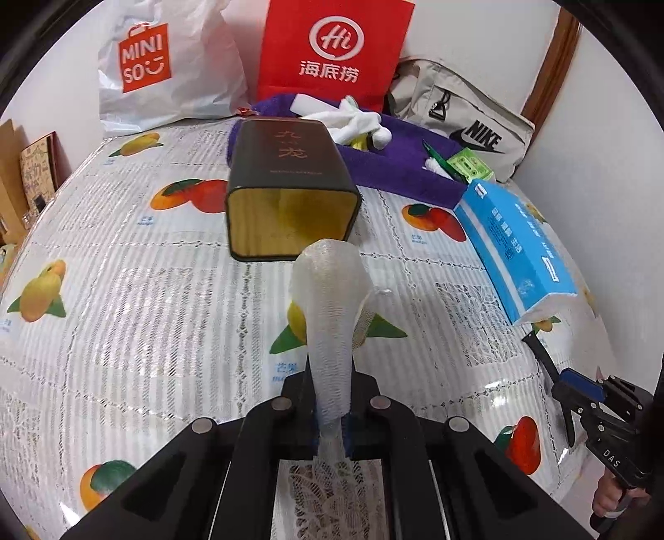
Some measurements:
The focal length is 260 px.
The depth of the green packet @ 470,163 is 30.3 centimetres.
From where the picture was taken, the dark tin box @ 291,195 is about 13.4 centimetres away.
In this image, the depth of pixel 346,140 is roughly 23.7 centimetres.
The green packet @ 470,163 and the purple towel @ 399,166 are 16.3 centimetres apart.
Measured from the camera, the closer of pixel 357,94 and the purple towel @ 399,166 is the purple towel @ 399,166.
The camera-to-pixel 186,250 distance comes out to 16.4 centimetres.
